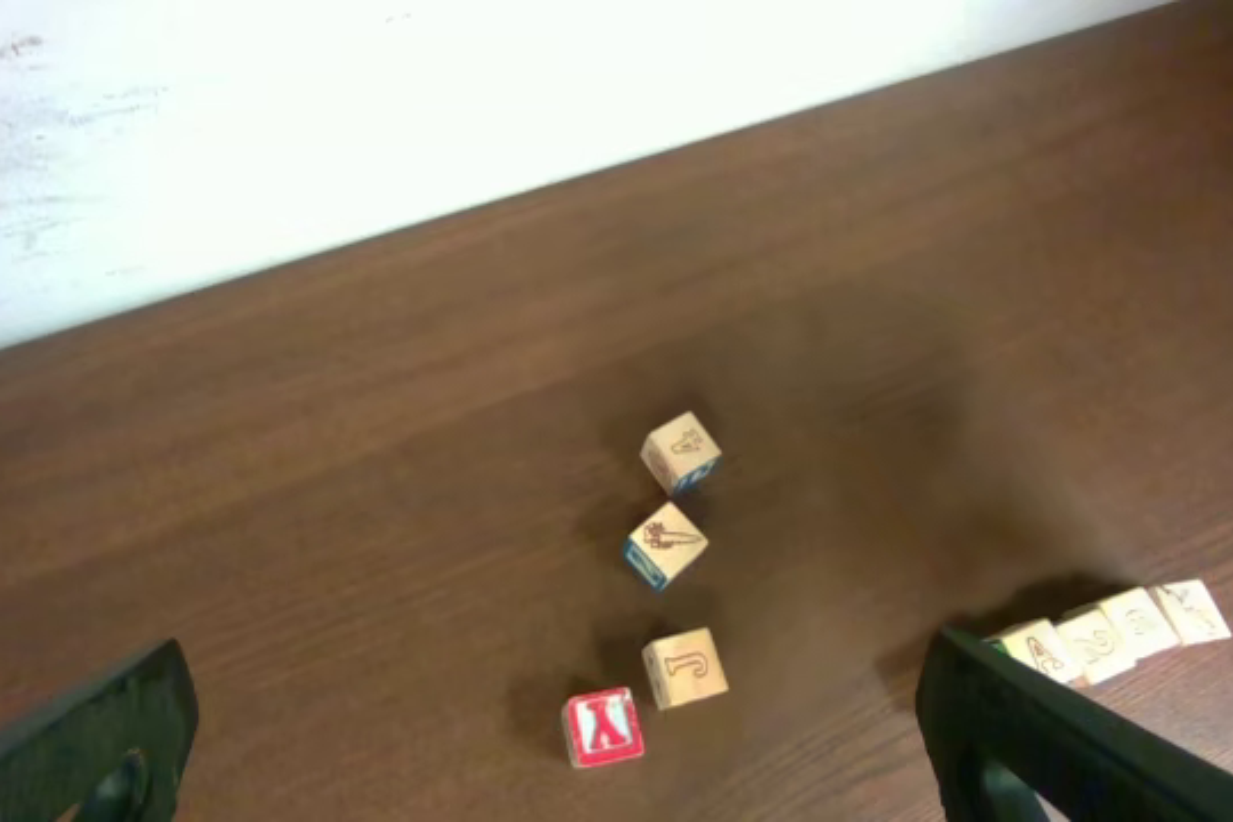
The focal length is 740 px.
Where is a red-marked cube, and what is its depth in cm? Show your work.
Position in the image: (601, 727)
Edges: (568, 735), (635, 721)
Size in the image = sqrt((635 - 568)**2 + (735 - 721)**2) = 68 px
True size ~ 3.2 cm
Distance from the camera = focal length * true size / size in the image = 740 * 3.2 / 68 = 34.8 cm
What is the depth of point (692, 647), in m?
0.359
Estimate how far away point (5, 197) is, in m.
0.370
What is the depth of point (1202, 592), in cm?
40.1
